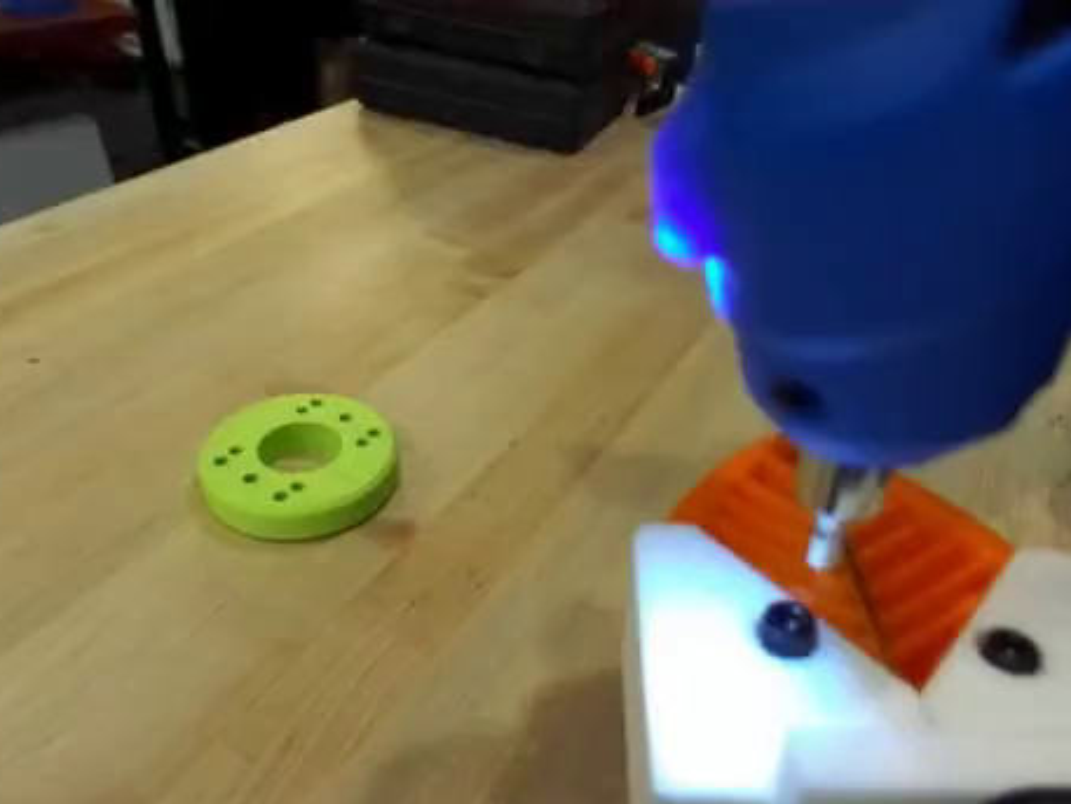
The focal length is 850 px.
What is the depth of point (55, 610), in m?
0.341
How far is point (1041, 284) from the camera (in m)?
0.100
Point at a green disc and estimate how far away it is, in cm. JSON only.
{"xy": [298, 465], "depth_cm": 41.4}
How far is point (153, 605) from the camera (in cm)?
34.8
